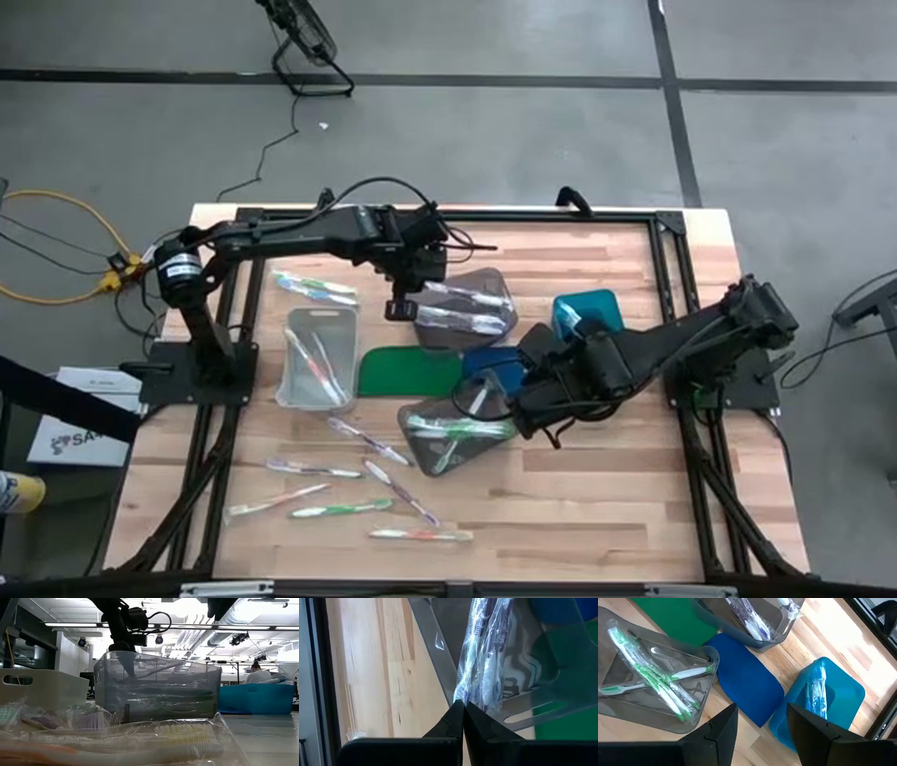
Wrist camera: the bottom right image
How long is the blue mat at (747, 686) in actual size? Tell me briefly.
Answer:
Roughly 20.3 centimeters at its longest.
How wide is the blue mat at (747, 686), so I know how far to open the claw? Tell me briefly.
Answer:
roughly 10.1 centimeters
